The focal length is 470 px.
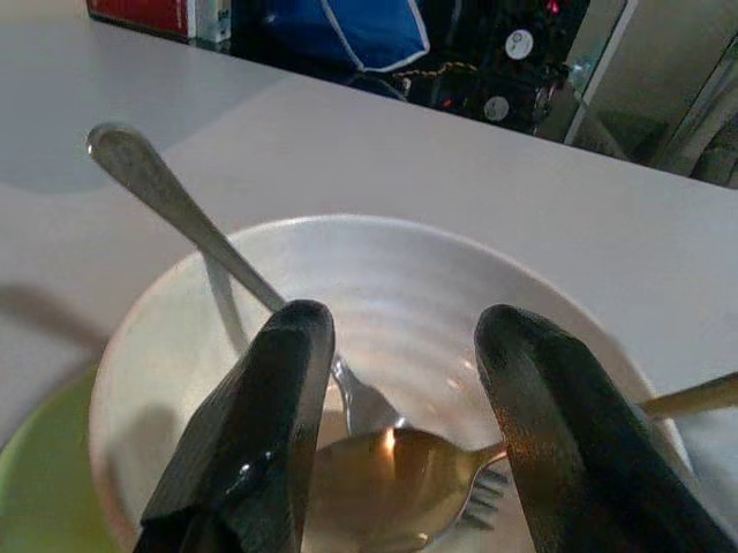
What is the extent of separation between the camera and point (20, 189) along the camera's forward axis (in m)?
0.29

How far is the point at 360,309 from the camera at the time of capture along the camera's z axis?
20.3cm

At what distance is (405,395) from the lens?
190 millimetres

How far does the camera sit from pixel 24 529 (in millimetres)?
139

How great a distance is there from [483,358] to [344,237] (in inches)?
4.27

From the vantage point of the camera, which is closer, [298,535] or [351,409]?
[298,535]

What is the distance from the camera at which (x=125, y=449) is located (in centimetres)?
11.6

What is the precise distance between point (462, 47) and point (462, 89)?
0.08m

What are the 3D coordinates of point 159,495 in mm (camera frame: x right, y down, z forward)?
(-27, 28, 61)

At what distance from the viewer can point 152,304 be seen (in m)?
0.14

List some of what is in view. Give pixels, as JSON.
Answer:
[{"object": "gold spoon", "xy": [381, 478]}, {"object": "silver spoon", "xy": [173, 201]}]

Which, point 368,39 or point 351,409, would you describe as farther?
point 368,39

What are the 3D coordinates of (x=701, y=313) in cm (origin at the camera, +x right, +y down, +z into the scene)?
(23.4, 2.2, 33.3)

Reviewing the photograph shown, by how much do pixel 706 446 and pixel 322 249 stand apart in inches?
8.34

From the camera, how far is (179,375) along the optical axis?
14.7 centimetres

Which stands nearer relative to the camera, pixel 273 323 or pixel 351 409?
pixel 273 323

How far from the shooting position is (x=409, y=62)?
2.413 feet

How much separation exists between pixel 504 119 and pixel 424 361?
79.1 cm
